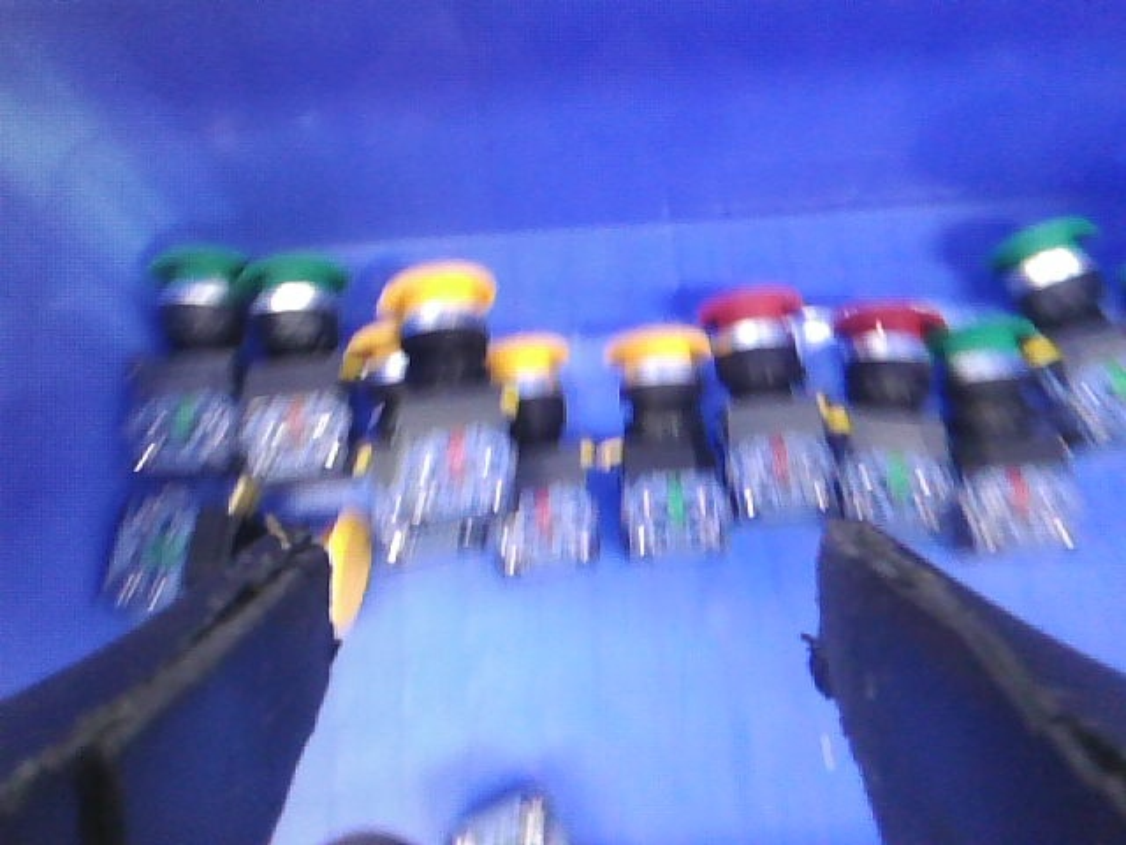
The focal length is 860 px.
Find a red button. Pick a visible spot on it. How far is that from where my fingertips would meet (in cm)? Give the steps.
Where the fingertips would meet: pixel (561, 633), depth ≈ 11.6 cm
Red button: pixel (767, 300), depth ≈ 29.6 cm
Forward = object depth − fingertip depth = 29.6 − 11.6 = 18.0 cm
Right of the fingertips ≈ 7.0 cm
Down from the fingertips ≈ -6.2 cm
Total distance = √(forward² + right² + down²) = √(18.0² + 7.0² + (-6.2)²) = 20.3 cm
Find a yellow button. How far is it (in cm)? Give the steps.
Pixel: (454, 282)
Edges: (380, 295), (494, 283)
Size in the image = √((494 − 380)² + (295 − 283)²) = 115 px
True size ≈ 3.7 cm
Distance from the camera = focal length × true size / size in the image = 860 × 3.7 / 115 = 27.7 cm
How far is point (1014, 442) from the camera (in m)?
0.289
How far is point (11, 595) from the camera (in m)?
0.229
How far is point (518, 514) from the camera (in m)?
0.282
